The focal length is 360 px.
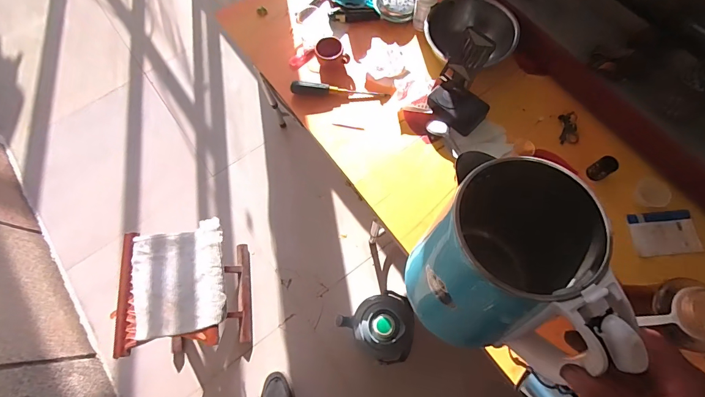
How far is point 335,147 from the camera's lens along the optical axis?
2.609 ft

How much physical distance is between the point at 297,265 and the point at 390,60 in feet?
2.446

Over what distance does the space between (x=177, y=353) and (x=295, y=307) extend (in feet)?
1.261

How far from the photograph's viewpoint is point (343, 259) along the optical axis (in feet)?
4.089

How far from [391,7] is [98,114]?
121.0 centimetres

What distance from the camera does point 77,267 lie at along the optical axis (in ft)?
4.109

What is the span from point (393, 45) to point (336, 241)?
26.57 inches

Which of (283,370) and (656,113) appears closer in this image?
(656,113)

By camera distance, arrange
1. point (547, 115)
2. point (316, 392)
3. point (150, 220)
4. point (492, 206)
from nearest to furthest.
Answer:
point (492, 206) → point (547, 115) → point (316, 392) → point (150, 220)

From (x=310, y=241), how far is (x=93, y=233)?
0.761m

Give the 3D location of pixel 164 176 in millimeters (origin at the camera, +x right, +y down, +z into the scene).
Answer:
(-687, -82, 1341)

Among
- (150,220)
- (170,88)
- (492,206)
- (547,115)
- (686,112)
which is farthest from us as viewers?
(170,88)

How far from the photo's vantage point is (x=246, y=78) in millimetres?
1452

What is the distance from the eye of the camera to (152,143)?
1.377 meters

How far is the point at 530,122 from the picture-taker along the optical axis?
80.3cm

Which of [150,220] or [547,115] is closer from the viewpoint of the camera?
[547,115]

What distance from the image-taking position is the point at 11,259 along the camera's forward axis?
1.084 m

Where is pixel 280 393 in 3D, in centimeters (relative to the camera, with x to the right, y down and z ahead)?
(-20.9, 56.8, 108.0)

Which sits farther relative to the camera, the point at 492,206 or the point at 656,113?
the point at 656,113

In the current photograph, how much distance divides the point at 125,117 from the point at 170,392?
0.996m

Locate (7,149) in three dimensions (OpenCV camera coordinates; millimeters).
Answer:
(-1237, -175, 1321)

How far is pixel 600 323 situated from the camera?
25.7 cm

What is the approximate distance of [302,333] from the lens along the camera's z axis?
3.860 ft
